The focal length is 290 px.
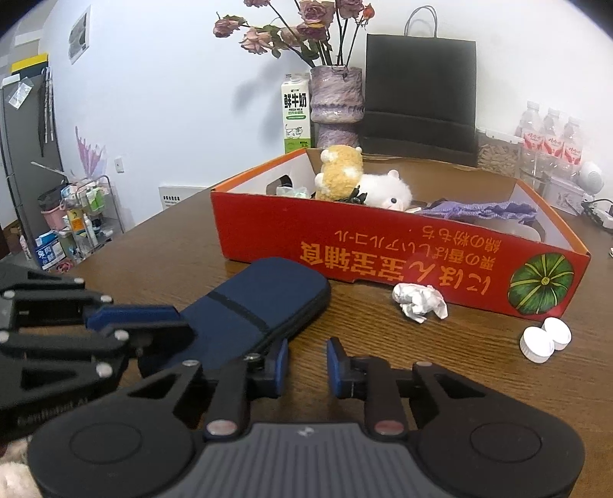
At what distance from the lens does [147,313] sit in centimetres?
14.0

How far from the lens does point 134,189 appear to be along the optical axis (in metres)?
1.306

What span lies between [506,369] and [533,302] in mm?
67

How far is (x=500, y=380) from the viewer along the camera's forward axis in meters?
0.148

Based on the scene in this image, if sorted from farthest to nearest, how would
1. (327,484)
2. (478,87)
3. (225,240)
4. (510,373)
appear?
(478,87)
(225,240)
(510,373)
(327,484)

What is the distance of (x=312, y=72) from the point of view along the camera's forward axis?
56.7cm

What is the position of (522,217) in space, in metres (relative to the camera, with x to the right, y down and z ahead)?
(0.187, -0.051, 0.192)

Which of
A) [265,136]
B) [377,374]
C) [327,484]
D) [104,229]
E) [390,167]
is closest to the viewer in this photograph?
[327,484]

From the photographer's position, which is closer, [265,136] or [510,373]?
[510,373]

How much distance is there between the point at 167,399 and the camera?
0.208 ft

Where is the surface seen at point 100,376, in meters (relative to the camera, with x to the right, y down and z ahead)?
(-0.079, 0.038, 0.083)

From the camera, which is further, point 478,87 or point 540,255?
point 478,87

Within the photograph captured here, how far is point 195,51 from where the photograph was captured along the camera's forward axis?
0.735 metres

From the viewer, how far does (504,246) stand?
165mm

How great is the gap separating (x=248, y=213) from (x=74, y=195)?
169.2 cm

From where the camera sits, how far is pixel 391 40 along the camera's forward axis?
44.7 cm

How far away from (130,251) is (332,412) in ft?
1.031

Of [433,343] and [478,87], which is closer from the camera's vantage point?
[433,343]

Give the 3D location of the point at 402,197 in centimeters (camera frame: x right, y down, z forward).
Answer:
(11.6, -9.6, 32.5)

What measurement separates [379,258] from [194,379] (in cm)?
16.6

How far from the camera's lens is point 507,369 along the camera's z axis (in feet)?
0.502

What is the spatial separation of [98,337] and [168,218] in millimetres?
340

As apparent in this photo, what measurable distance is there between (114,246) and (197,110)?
815mm
